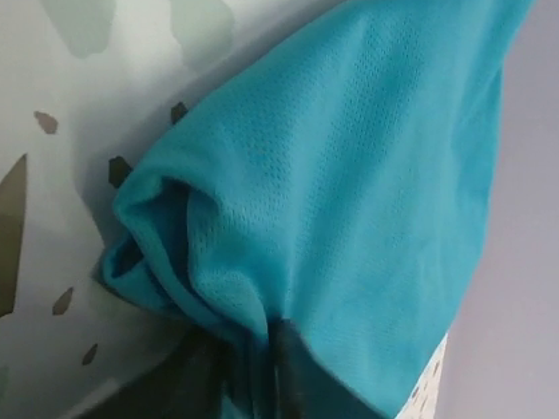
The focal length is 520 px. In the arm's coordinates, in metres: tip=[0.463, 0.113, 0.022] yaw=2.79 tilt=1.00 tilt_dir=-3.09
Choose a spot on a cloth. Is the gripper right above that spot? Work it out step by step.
Cloth: at (349, 212)
Where the gripper would land: (212, 311)
Offset right in the image: about 0.035 m
Offset up in the image: about 0.026 m
Image right, in the arm's axes = (cos(yaw), sin(yaw)) = (cos(2.79), sin(2.79)) = (-0.939, 0.344)
Image up, in the arm's axes = (-sin(yaw), cos(yaw)) = (-0.344, -0.939)
Move = offset right * image right + offset up * image up = 0.035 * (-0.939, 0.344) + 0.026 * (-0.344, -0.939) = (-0.042, -0.012) m
Target = tip + move = (0.463, 0.113) + (-0.042, -0.012) = (0.421, 0.101) m
Length of the move = sqrt((-0.042)^2 + (-0.012)^2) = 0.044 m
Lined up (within 0.02 m)? 0.044 >= 0.02, so no
